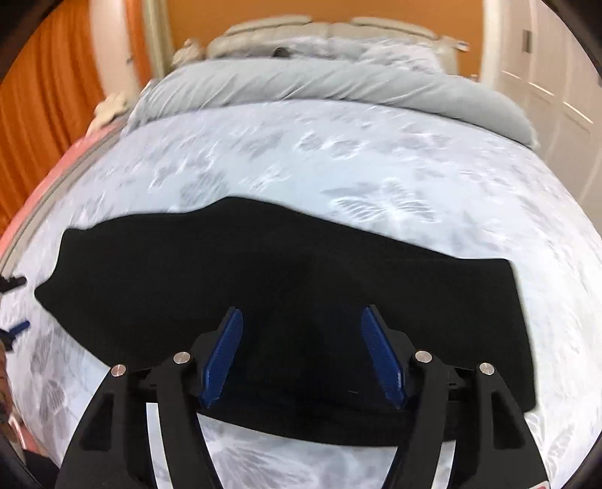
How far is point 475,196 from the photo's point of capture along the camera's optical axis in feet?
0.974

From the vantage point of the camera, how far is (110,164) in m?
0.516

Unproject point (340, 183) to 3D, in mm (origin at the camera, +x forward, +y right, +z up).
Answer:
(320, 54, 99)

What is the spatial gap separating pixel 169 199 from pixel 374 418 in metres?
0.394

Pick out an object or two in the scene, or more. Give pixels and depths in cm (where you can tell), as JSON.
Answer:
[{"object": "rolled grey duvet", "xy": [320, 85], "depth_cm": 63.1}, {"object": "orange curtain", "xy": [45, 98]}, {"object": "padded headboard", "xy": [327, 26]}]

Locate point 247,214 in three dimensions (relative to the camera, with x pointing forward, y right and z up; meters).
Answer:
(0.255, -0.061, 0.043)

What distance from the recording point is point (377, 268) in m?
0.205

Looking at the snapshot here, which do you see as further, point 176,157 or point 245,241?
point 176,157

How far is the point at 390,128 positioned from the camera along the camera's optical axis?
47.5 centimetres

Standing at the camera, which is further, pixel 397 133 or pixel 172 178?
pixel 397 133

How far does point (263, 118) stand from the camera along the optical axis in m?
0.553

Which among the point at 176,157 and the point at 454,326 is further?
the point at 176,157

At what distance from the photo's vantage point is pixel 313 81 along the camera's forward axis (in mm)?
632

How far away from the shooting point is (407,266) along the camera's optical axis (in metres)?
0.204

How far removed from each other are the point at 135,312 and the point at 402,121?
68.7cm

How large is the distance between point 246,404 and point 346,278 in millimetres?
132

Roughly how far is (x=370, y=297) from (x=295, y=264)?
0.234 ft

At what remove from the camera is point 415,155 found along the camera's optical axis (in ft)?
1.244
